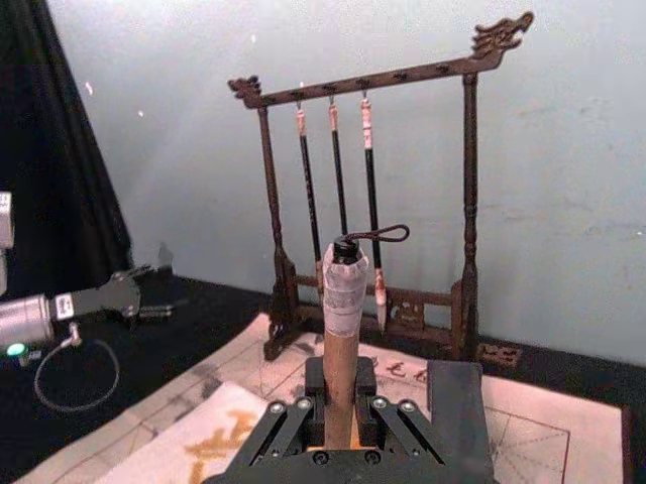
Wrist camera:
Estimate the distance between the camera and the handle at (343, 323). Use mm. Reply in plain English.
About 130 mm from the camera.
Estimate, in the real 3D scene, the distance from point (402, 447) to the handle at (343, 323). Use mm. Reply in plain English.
Roughly 41 mm.
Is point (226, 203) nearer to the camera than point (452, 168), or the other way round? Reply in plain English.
It looks like point (452, 168) is nearer.
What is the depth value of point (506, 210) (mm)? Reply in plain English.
It's roughly 481 mm from the lens.
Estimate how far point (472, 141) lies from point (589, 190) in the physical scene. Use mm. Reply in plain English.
Roughly 162 mm.
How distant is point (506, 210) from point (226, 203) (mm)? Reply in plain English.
Just about 503 mm.
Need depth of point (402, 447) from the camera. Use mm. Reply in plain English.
The depth is 120 mm.
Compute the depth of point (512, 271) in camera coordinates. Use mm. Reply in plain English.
I'd say 500 mm.
